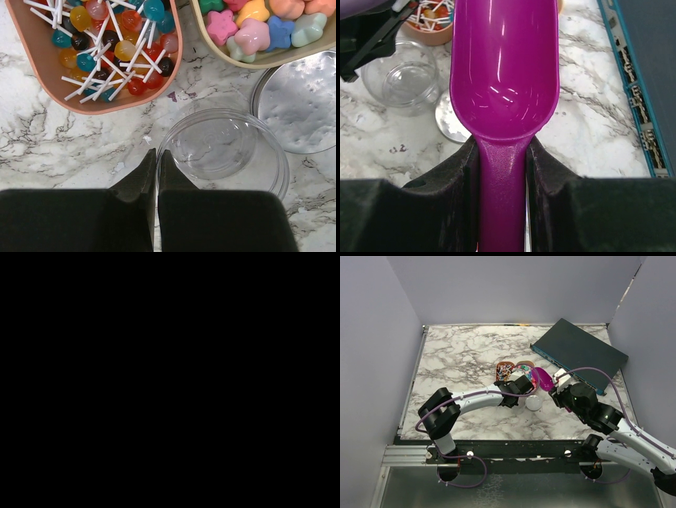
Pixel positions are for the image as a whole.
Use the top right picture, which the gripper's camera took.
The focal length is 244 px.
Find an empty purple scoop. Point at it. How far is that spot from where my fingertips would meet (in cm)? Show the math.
Where the fingertips would meet: at (506, 137), depth ≈ 14.9 cm
Empty purple scoop: at (505, 47), depth ≈ 14.4 cm
Forward = object depth − fingertip depth = 14.4 − 14.9 = -0.5 cm
Right of the fingertips ≈ -0.1 cm
Down from the fingertips ≈ -5.3 cm
Straight-line distance = √(forward² + right² + down²) = √((-0.5)² + (-0.1)² + (-5.3)²) = 5.3 cm
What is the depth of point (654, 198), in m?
0.032
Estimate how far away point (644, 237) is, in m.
0.029
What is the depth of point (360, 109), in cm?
31.5
